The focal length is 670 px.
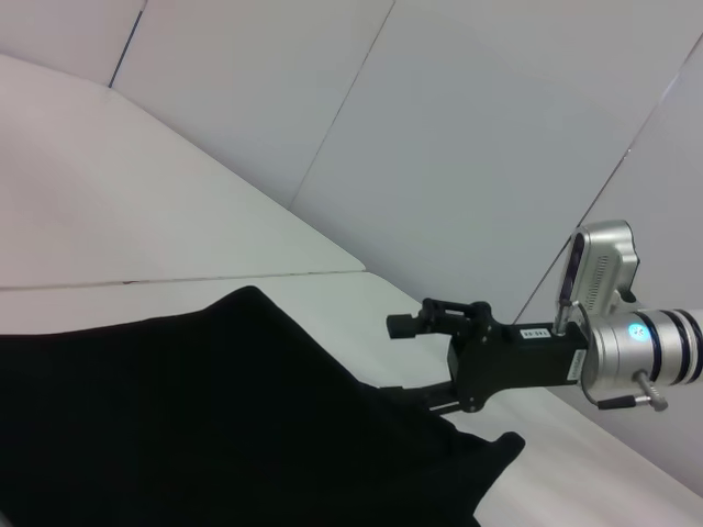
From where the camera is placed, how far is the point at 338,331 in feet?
2.169

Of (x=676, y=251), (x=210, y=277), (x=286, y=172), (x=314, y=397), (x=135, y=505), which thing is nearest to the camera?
(x=135, y=505)

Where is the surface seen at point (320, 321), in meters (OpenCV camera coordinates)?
(-0.023, 0.053, 0.660)

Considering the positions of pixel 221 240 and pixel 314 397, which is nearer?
pixel 314 397

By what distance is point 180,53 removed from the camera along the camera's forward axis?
1053 mm

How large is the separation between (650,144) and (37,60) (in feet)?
2.783

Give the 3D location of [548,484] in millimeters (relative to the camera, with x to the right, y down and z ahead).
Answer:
(176, 187, 580)

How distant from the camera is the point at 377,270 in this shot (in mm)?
956

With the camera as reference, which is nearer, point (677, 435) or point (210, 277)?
point (210, 277)

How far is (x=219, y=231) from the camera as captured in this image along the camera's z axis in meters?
0.744

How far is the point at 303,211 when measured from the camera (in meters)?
1.001

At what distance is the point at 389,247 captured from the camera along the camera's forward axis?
37.36 inches

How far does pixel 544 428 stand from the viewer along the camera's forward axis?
70.7cm

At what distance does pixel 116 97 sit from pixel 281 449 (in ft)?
2.702

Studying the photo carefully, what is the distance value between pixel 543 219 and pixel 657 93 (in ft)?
0.634

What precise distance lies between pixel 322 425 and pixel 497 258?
49.7cm

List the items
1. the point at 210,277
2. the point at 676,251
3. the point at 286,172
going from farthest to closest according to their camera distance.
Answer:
the point at 286,172 → the point at 676,251 → the point at 210,277

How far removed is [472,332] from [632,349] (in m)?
0.108

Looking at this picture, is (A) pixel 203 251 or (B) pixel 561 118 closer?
(A) pixel 203 251

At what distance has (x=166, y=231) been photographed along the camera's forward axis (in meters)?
0.661

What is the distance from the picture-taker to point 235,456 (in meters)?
0.380

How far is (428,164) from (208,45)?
0.399m

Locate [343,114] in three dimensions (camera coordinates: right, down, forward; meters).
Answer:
(-0.001, -0.221, 0.965)
